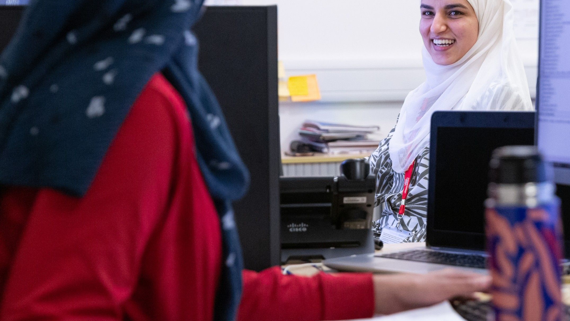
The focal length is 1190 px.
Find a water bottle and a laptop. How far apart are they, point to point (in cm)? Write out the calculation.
Water bottle: at (524, 243), depth ≈ 116.7 cm
Laptop: at (469, 197), depth ≈ 187.6 cm
Difference in the image plane ≈ 1.3 cm
Depth difference = 187.6 − 116.7 = 70.9 cm
Total distance = √(difference in the image plane² + depth difference²) = √(1.3² + 70.9²) = 70.9 cm
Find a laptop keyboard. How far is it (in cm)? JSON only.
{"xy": [440, 258], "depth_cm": 182.4}
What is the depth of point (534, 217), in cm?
116.2
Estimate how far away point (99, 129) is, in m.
1.220
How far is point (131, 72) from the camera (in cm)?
124.5
